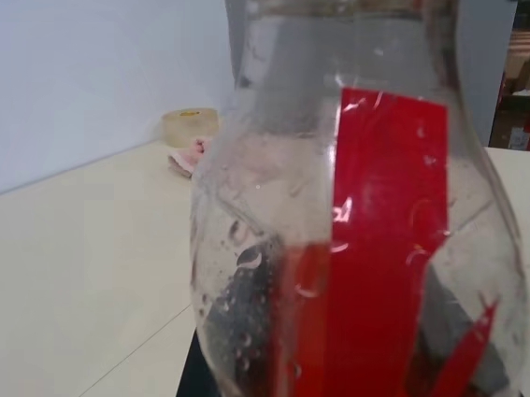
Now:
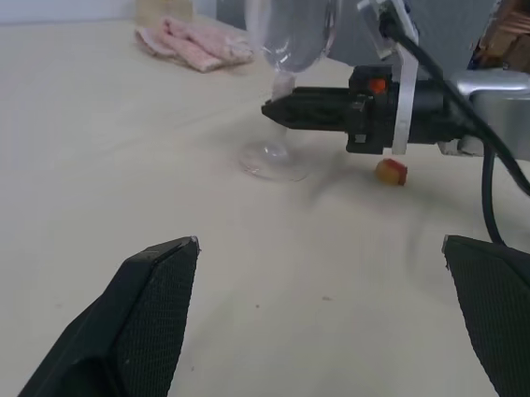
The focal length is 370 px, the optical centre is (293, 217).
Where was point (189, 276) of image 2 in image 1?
on the gripper
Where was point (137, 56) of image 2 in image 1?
[175, 181]
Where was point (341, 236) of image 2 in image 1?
hidden
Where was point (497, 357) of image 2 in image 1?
on the gripper
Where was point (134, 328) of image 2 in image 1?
on the gripper
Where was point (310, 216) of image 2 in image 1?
hidden
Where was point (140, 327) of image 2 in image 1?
on the gripper
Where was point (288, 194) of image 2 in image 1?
hidden
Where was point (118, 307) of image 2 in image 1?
on the gripper
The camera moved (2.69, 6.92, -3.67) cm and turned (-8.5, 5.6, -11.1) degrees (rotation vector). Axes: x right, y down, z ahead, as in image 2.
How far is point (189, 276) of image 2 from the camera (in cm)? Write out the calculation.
Same point in image 1: it moves with the camera, so can't triangulate
Depth by eye ≈ 9.6 cm
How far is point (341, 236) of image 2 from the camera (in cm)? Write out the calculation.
Same point in image 1: hidden, so can't triangulate
Depth by eye ≈ 27.3 cm
